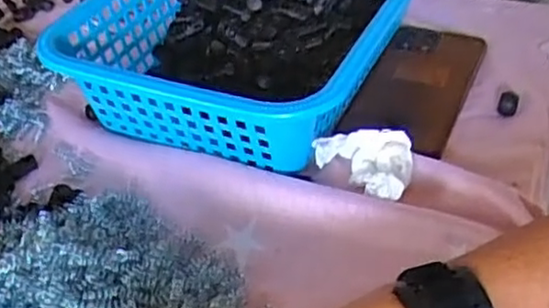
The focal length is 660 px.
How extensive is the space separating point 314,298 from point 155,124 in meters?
0.17

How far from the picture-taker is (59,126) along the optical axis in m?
0.50

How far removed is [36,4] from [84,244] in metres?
0.38

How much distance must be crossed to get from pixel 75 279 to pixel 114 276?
0.069 ft

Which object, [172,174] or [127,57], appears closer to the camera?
[172,174]

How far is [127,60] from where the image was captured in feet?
1.74

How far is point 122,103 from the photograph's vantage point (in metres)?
0.45

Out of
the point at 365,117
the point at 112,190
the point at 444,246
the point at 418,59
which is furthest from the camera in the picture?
the point at 418,59

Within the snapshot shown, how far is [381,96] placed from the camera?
0.51 metres

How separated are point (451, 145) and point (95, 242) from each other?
0.830 ft

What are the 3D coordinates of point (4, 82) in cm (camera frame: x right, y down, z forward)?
(-21.9, -5.7, 52.8)

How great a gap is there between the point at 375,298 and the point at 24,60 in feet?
1.28

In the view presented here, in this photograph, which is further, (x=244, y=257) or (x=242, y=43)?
(x=242, y=43)

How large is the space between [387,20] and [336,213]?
0.14 meters

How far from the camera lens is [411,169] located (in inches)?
16.97

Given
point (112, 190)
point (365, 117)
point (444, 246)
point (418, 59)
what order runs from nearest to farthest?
point (444, 246) → point (112, 190) → point (365, 117) → point (418, 59)

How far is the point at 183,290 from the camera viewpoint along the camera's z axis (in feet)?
1.19

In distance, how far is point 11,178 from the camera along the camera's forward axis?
452 millimetres

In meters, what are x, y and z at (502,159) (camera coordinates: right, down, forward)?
(0.154, 0.005, 0.456)

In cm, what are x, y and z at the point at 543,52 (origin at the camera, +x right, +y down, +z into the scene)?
(22.1, -8.1, 56.6)

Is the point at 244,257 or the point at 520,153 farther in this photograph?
the point at 520,153

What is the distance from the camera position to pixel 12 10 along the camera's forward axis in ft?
2.14

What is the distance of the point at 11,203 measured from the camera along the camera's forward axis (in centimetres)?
43.5
